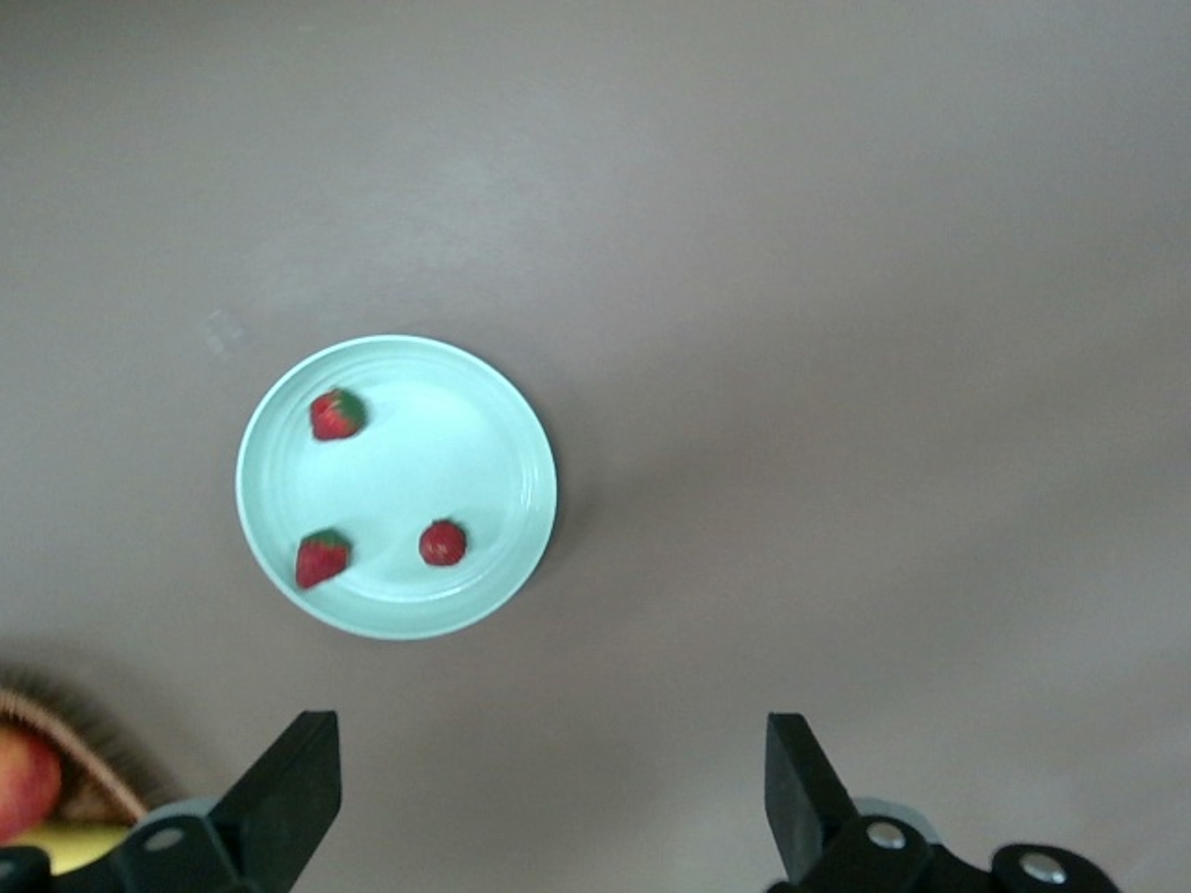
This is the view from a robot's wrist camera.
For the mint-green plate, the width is 7.8 inches.
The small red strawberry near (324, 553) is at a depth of 18.1 inches.
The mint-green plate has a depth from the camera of 18.7 inches.
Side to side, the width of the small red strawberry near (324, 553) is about 1.4 inches.
